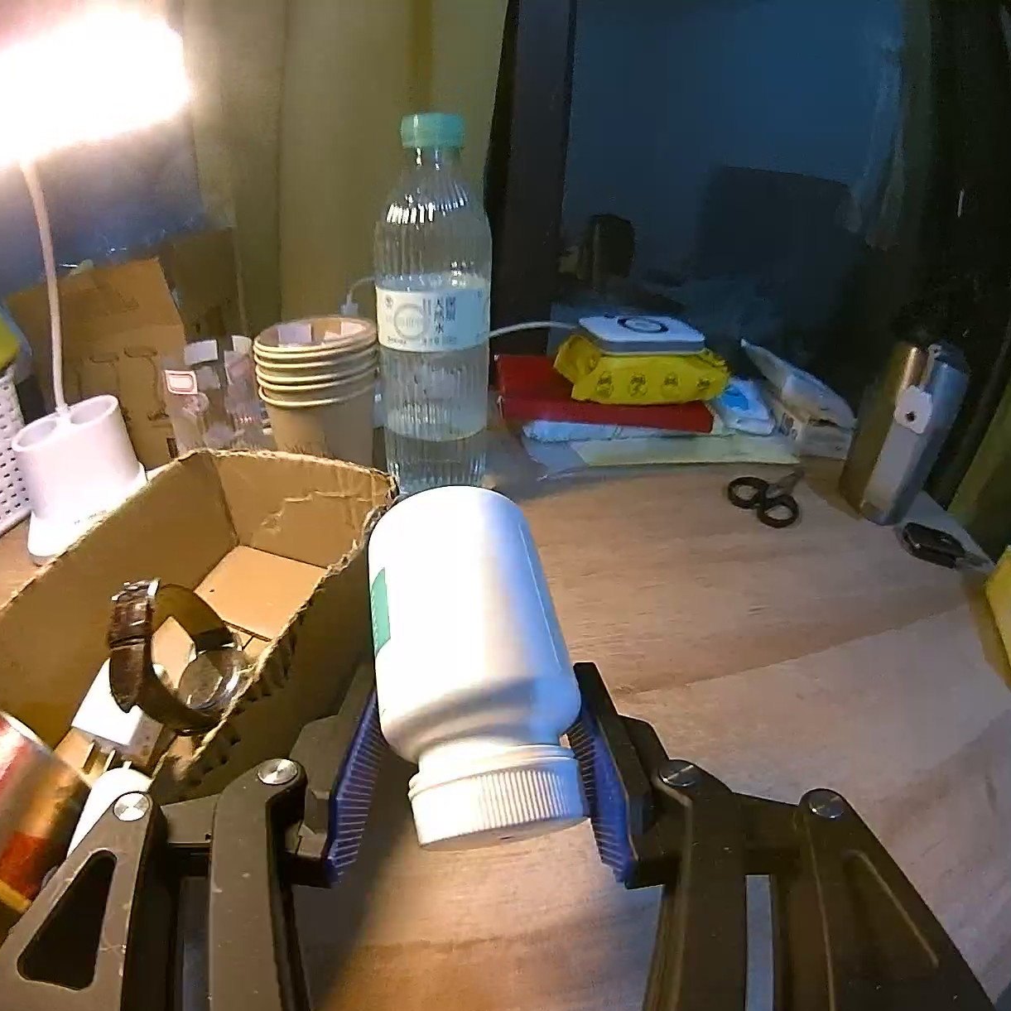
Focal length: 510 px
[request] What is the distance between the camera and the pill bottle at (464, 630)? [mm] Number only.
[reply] 95
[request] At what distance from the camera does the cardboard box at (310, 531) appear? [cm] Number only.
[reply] 25.6
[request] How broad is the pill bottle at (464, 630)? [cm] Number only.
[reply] 3.9
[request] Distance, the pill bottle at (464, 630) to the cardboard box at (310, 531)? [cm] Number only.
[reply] 18.4
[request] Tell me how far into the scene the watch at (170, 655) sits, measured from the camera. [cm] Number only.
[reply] 21.5
